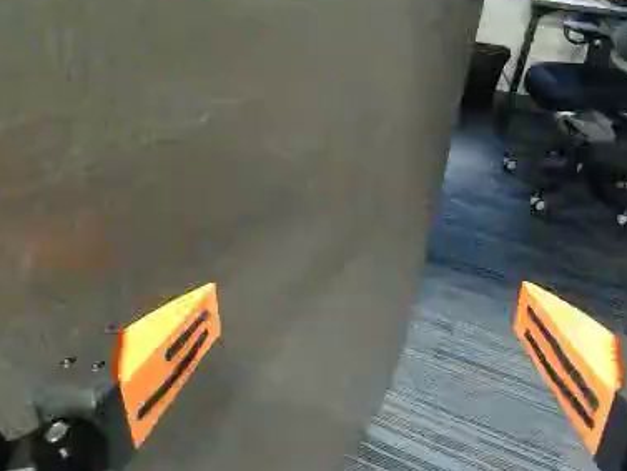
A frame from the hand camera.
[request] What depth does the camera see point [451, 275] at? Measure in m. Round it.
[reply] 1.4
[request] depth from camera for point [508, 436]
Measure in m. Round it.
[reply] 1.0
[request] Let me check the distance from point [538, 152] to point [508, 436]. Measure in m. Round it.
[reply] 1.7
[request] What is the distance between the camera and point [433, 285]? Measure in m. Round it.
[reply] 1.3
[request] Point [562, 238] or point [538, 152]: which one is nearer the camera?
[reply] point [562, 238]
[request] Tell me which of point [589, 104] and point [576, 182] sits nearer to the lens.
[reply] point [589, 104]
